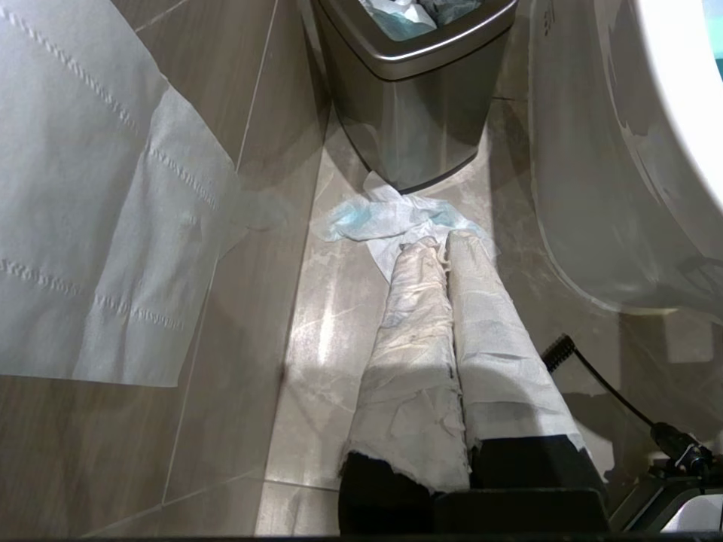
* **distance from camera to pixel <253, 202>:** 20.4 in.
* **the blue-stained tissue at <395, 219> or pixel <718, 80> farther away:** The blue-stained tissue at <395, 219>.
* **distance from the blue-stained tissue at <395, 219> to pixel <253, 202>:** 10.3 in.
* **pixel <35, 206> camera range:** 5.0 in.
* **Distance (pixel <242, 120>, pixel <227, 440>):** 13.1 in.
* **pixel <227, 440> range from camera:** 19.8 in.
